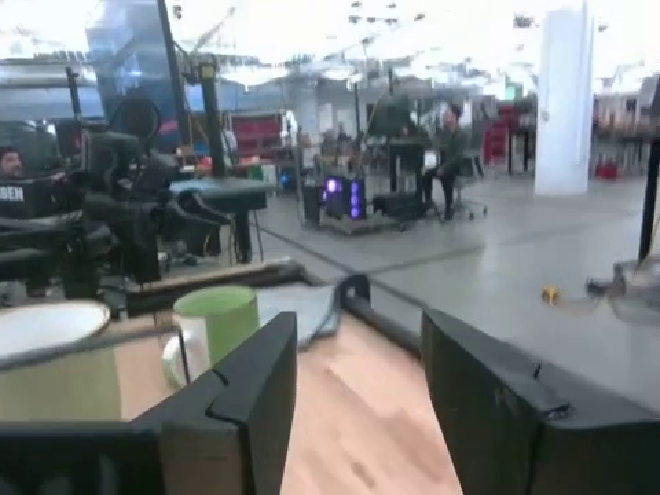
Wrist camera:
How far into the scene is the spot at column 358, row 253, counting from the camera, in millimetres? approx. 4156 mm
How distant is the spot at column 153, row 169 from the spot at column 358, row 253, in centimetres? approx. 356 cm
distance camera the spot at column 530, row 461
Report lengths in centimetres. approx. 7 cm
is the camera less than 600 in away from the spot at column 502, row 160 yep
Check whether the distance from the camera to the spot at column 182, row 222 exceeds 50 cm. yep
